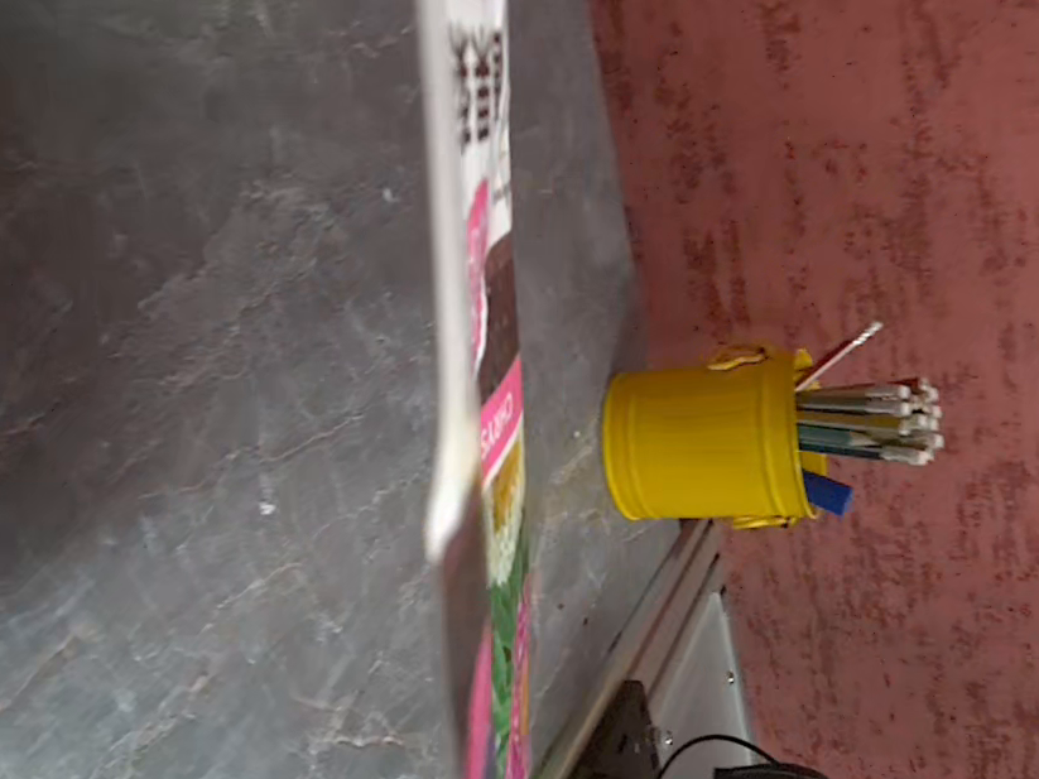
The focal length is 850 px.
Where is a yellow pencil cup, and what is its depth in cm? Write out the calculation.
Location: (698, 428)
Edge pixels: (604, 453), (796, 434)
Apparent size = √((796 - 604)² + (453 - 434)²) = 193 px
Real size ≈ 11.2 cm
Distance = focal length · real size / apparent size = 850 · 11.2 / 193 = 49.3 cm
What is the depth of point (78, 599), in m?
0.223
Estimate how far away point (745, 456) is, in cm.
48.3
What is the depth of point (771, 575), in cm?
70.2
